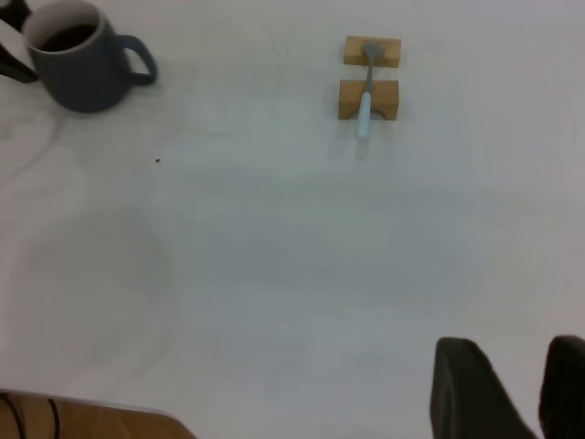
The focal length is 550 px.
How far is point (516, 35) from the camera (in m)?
0.638
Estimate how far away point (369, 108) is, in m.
0.547
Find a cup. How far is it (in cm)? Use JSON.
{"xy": [76, 49], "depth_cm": 52.4}
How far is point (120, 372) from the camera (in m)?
0.463
